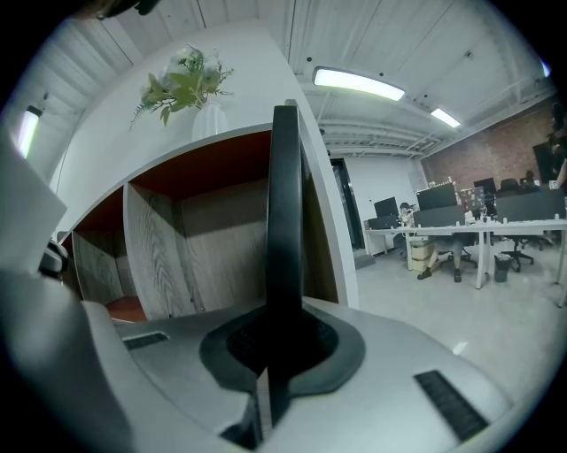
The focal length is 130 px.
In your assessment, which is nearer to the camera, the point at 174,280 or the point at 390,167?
the point at 174,280

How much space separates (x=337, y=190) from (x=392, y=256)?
3426 millimetres

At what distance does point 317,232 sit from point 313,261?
0.252 feet

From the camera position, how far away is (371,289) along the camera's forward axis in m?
1.719

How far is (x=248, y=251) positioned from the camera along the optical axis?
0.833 feet

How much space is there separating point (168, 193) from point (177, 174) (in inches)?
2.85

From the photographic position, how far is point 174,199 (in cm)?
23.0

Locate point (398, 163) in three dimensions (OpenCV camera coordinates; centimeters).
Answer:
(343.5, -198.4, 311.0)

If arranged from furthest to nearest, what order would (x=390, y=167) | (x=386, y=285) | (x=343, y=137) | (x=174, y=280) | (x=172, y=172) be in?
(x=390, y=167), (x=343, y=137), (x=386, y=285), (x=174, y=280), (x=172, y=172)

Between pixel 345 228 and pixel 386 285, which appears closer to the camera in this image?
pixel 345 228

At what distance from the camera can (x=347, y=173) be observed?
3.063 metres

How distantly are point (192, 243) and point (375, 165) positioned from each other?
429.5 centimetres

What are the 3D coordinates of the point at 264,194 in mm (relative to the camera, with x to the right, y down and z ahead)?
(-41, -68, 258)

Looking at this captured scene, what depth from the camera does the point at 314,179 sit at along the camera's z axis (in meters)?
0.133

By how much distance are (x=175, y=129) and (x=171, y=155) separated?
0.270 meters

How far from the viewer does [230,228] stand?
0.833ft

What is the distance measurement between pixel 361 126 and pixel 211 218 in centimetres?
300.8

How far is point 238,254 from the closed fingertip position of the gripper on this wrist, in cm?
16.9

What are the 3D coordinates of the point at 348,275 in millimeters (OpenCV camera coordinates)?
(135, 101, 261)

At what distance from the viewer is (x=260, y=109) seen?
268mm

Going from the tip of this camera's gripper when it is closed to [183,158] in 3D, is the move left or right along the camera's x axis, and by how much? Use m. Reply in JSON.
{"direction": "left", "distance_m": 0.120}

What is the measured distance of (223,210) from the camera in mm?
254

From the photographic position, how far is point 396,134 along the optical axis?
82.50 inches

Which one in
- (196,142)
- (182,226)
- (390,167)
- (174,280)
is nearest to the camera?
(196,142)

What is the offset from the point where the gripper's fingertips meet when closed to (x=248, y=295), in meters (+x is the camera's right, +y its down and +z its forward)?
(-0.068, 0.084, 0.144)

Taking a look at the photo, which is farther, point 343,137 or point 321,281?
point 343,137

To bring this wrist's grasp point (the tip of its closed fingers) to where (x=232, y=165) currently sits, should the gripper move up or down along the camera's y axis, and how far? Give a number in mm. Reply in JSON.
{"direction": "up", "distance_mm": 148}
